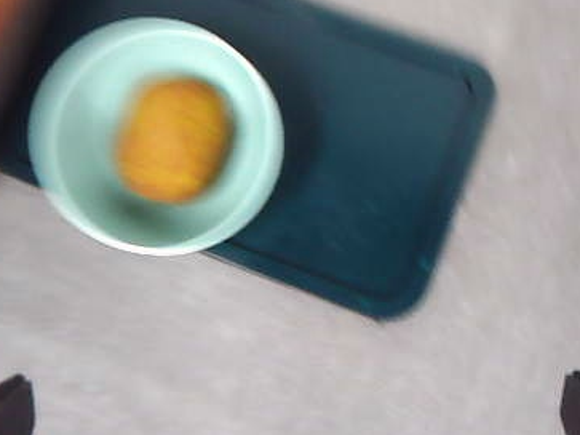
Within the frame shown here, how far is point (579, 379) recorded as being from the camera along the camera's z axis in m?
0.118

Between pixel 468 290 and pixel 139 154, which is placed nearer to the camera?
pixel 139 154

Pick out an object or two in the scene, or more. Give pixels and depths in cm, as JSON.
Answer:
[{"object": "bowl", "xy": [79, 147], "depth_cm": 38.4}]

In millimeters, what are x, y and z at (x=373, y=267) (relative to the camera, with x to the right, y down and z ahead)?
(47, 29, 406)

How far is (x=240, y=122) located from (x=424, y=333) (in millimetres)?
156

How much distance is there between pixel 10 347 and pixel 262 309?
0.143m

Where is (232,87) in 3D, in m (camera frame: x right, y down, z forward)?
(-0.031, -0.070, 0.388)

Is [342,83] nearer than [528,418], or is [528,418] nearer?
[528,418]

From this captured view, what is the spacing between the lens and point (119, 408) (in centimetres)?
40.0

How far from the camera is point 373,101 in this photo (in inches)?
16.69

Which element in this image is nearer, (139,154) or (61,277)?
(139,154)

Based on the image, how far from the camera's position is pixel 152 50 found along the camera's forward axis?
1.275ft

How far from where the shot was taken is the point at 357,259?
407 mm

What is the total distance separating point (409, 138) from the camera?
1.375ft

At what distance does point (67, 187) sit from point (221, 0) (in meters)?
0.153

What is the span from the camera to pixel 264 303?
0.409m

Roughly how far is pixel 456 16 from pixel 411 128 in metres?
0.076

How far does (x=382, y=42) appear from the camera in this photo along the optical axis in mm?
428
